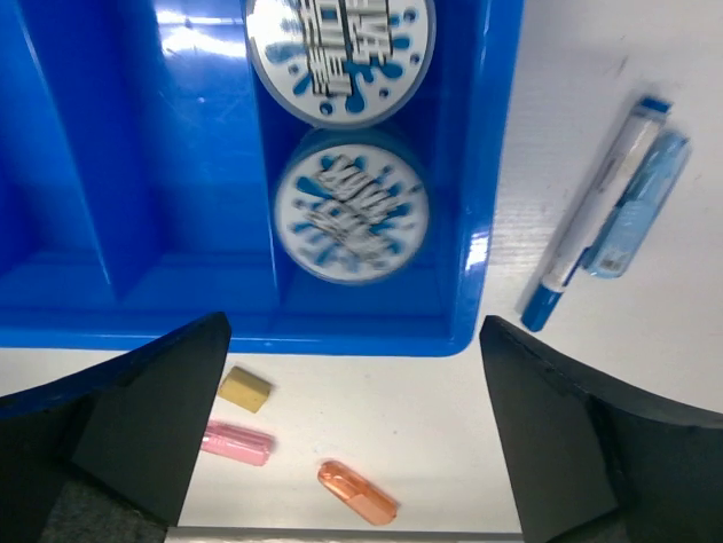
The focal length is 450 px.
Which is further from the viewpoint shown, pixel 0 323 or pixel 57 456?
pixel 0 323

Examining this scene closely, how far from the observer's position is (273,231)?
0.201 metres

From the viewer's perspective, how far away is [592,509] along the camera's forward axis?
75 mm

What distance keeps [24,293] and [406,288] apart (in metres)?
0.197

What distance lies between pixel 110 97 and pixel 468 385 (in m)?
0.279

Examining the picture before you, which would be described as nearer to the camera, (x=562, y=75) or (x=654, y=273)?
(x=562, y=75)

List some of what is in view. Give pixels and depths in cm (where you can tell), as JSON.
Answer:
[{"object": "pen", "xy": [594, 213], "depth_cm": 24.5}, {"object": "blue tray", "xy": [62, 167]}]

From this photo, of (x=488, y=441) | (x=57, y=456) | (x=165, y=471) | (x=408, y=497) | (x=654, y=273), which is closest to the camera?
(x=57, y=456)

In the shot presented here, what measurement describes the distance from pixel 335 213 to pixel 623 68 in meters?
0.163

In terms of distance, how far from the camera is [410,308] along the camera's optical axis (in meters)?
0.217

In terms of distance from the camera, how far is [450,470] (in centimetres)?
37.3

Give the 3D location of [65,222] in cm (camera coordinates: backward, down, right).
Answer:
(-26.6, -2.9, -17.5)

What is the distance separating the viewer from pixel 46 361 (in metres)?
0.331

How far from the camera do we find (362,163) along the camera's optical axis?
0.168 meters

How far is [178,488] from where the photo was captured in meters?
0.115

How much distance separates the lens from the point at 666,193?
0.235 m

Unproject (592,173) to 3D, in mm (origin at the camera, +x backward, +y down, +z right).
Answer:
(-242, -54, 127)
